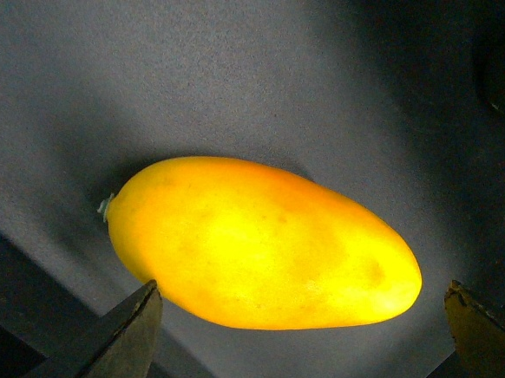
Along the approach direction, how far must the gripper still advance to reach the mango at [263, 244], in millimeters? Close to 8 millimeters.
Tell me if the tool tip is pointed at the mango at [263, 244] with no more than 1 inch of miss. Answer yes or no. Yes.
